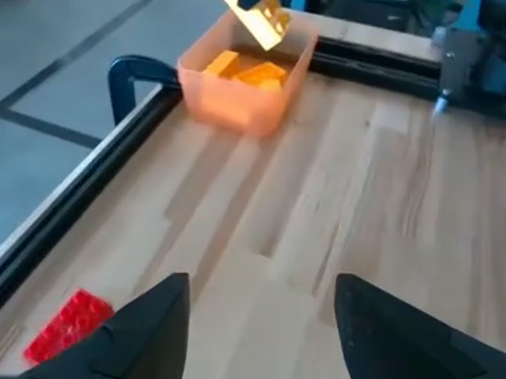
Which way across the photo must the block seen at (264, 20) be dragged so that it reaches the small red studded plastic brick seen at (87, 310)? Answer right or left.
left

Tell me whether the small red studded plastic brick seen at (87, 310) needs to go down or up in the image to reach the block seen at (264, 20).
up

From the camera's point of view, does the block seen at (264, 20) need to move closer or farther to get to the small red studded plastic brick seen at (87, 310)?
closer

